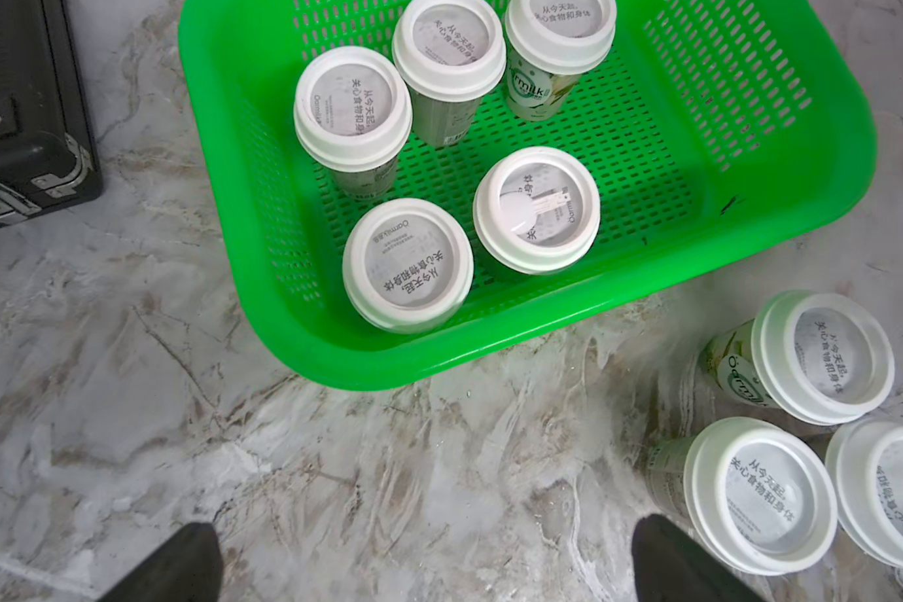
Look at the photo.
- In this image, which is closer: the basket @ [717, 125] or the yogurt cup @ [351, 106]?
[A] the yogurt cup [B] the basket
- A
- For a two-finger grasp, how wide is the yogurt cup @ [351, 106]?
[A] 135 millimeters [B] 66 millimeters
- B
